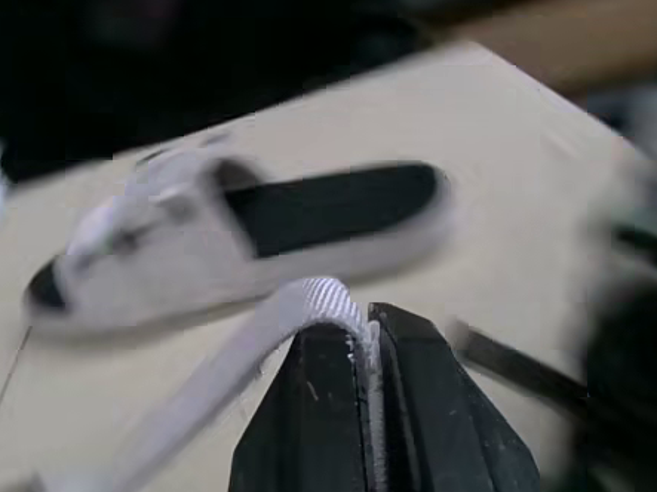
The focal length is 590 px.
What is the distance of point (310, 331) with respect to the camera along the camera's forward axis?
0.266 feet

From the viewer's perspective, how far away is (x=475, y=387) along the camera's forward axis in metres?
0.074

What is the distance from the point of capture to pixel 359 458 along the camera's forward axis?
61 mm

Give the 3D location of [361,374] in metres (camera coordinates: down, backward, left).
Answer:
(0.017, -0.077, -0.004)

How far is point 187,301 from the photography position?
0.329 metres

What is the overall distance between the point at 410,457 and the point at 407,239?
0.877 feet

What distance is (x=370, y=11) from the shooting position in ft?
2.723

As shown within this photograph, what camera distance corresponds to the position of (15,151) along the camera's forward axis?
0.855m

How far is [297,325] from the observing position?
0.306ft

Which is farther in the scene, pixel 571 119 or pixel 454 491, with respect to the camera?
pixel 571 119

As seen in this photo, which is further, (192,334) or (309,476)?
(192,334)

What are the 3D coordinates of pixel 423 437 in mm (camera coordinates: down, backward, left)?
(21, -64, -11)

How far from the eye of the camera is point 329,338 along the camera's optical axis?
3.14 inches

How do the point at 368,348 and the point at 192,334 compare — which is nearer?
the point at 368,348

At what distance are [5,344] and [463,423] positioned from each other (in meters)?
0.398

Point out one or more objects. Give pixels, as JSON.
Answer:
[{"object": "white strap", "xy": [200, 381]}]

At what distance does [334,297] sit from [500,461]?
40 millimetres
